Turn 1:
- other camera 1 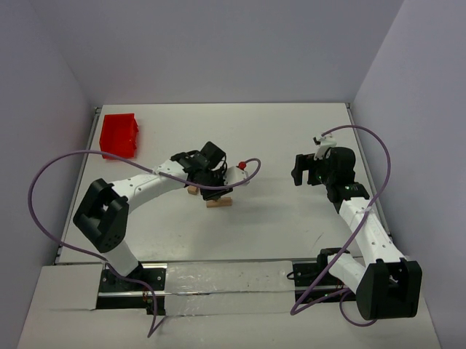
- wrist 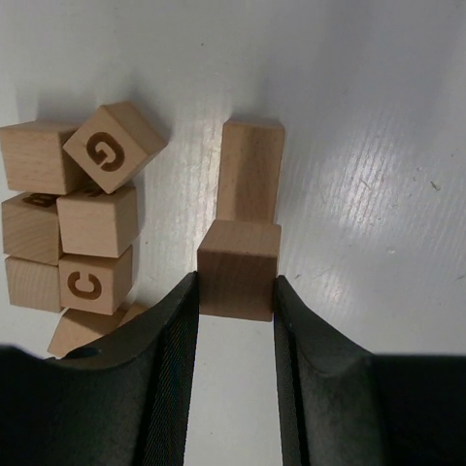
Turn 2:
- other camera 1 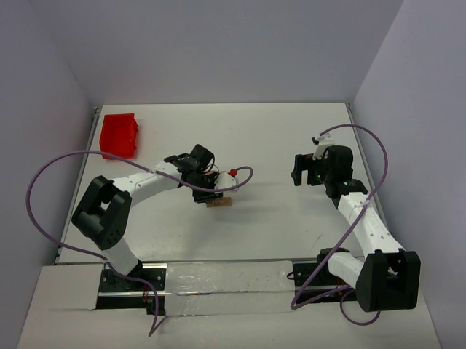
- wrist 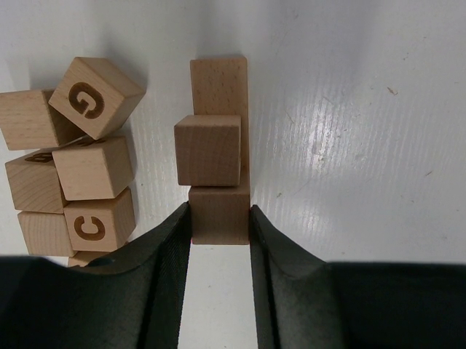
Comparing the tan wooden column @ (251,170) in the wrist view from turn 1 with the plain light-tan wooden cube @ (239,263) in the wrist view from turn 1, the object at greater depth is the tan wooden column.
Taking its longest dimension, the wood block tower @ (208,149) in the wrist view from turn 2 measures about 10 centimeters.
